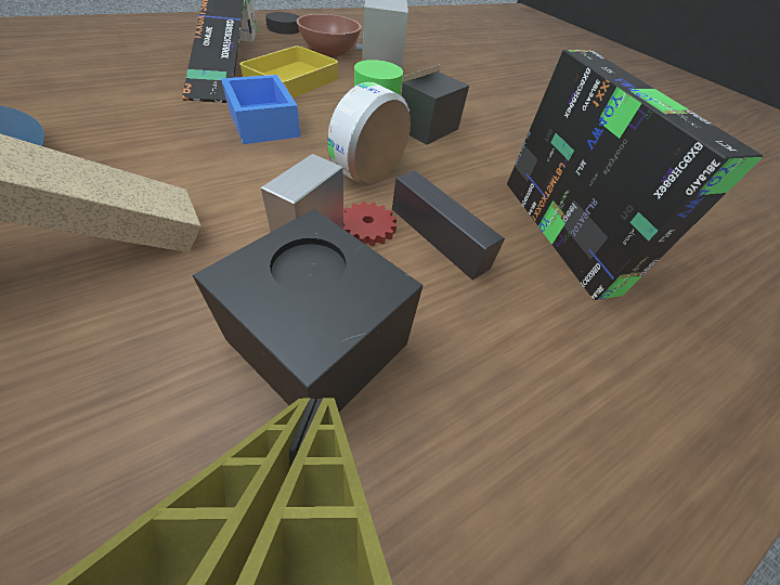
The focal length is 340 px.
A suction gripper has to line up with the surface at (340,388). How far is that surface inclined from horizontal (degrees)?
90°
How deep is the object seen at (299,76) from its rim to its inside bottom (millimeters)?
20 millimeters
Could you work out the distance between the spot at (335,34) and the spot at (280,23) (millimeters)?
152 millimeters
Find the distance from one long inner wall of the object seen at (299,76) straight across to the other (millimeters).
77 millimeters
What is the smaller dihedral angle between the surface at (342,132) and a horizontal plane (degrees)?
66°
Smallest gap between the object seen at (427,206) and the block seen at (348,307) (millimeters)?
84 millimeters
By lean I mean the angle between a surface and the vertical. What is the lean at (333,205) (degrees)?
0°
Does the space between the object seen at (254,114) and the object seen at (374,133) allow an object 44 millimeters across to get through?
yes
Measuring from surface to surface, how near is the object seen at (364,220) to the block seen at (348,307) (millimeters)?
45 millimeters
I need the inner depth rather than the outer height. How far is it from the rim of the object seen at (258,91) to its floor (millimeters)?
28 millimeters
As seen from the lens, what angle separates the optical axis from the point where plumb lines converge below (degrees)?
39°
